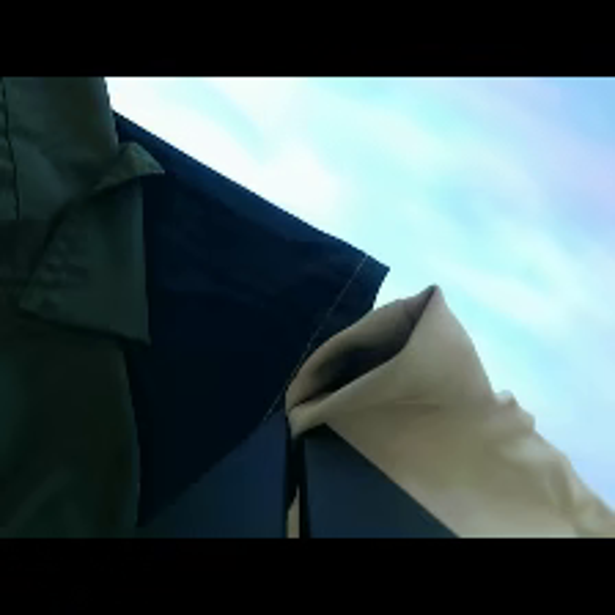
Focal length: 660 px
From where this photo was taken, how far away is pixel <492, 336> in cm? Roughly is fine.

About 34 cm

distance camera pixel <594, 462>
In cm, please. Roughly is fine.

About 34 cm

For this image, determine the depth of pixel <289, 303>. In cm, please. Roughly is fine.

About 32 cm

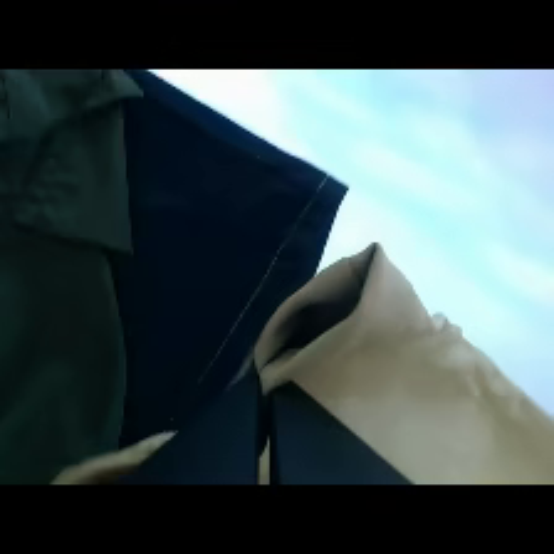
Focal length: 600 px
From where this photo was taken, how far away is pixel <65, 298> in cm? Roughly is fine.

About 30 cm

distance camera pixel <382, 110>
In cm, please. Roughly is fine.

About 33 cm

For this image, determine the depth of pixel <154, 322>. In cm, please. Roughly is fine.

About 31 cm

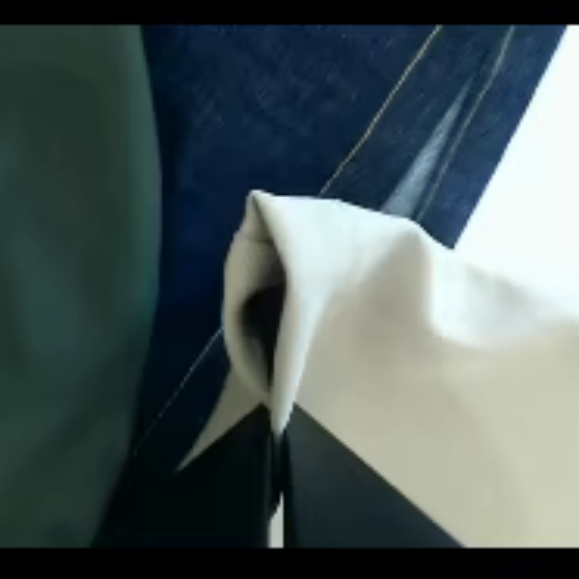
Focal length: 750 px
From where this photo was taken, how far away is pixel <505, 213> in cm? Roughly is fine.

About 18 cm

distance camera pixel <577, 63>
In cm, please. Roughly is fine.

About 17 cm

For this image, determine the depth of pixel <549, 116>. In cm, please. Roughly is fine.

About 18 cm

